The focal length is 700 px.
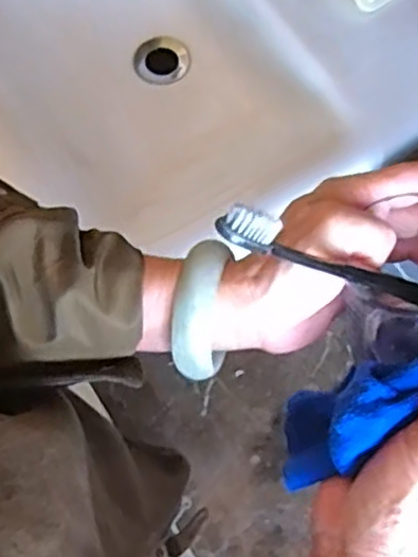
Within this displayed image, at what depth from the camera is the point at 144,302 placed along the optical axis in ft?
1.116

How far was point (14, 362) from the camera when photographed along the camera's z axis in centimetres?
34.1

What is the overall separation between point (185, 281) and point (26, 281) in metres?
0.076

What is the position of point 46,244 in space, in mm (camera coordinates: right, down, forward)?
(-77, -16, 336)

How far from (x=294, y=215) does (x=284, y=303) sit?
0.137ft

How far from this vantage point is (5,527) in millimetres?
227

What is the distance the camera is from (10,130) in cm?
90.4

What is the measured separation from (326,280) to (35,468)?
0.495ft

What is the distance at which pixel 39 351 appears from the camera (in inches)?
13.55

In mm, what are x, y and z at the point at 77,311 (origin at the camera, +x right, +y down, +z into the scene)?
(-62, 16, 336)

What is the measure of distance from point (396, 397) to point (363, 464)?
35mm

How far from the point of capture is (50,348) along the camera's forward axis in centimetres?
34.5

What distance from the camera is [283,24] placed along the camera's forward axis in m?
0.659

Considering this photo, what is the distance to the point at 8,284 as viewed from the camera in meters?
0.334

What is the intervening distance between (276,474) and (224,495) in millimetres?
47

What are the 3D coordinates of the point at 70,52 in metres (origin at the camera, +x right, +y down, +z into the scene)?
(-0.170, -0.279, 0.873)

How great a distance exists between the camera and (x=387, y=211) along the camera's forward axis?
0.349m

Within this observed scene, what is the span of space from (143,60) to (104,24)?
0.138m
